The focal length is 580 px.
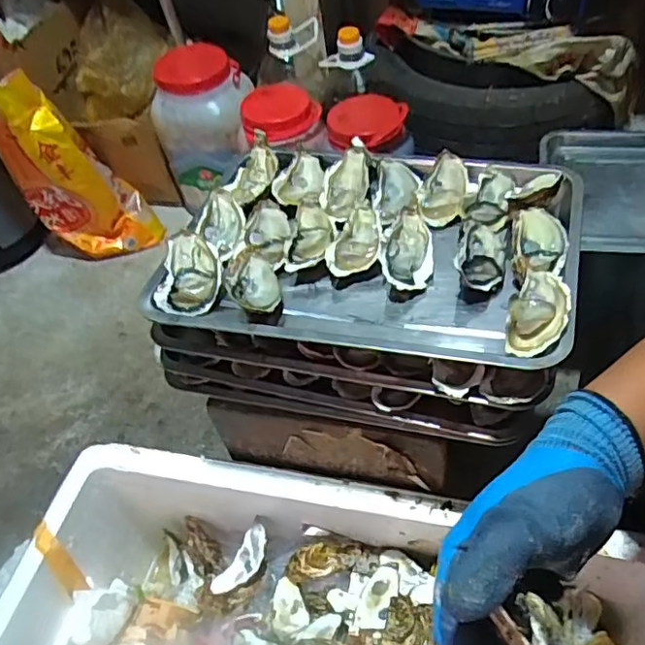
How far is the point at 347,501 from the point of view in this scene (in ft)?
2.016

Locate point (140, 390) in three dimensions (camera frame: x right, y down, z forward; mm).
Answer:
(-331, 139, 1137)

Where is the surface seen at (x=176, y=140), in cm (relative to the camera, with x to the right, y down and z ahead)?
(-28.3, -35.5, 131.8)

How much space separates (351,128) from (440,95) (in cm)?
36.0

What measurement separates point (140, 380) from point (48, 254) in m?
0.467

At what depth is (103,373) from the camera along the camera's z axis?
1181 millimetres

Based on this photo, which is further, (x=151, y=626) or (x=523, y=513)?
(x=151, y=626)

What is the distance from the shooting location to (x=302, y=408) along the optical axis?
0.586 meters

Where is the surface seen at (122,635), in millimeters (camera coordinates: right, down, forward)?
(-230, 369, 664)

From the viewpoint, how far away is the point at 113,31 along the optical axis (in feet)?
4.874

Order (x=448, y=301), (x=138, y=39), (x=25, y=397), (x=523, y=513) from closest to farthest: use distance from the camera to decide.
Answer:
(x=523, y=513), (x=448, y=301), (x=25, y=397), (x=138, y=39)

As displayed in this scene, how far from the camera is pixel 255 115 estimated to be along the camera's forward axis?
3.876 ft

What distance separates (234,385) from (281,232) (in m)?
0.164

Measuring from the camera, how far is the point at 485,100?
49.72 inches

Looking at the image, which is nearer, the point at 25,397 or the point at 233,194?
the point at 233,194

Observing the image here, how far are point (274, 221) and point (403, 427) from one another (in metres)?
0.251

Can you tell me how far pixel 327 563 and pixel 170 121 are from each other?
970mm

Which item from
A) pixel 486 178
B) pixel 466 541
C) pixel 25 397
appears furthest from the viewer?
pixel 25 397

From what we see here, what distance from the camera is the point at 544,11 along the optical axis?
4.011 ft

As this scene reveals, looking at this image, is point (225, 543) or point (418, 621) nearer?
point (418, 621)

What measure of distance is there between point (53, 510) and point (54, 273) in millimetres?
852

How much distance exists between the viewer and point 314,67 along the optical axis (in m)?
1.389

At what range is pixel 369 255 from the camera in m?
0.576
